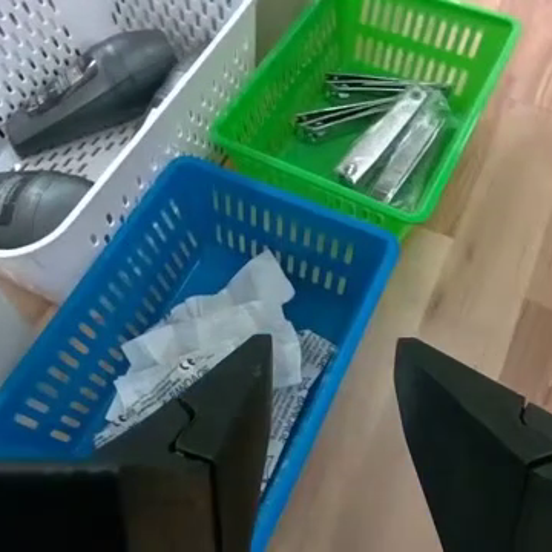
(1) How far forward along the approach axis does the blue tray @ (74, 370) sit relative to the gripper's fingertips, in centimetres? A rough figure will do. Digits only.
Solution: 9
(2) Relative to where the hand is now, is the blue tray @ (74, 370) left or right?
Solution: left
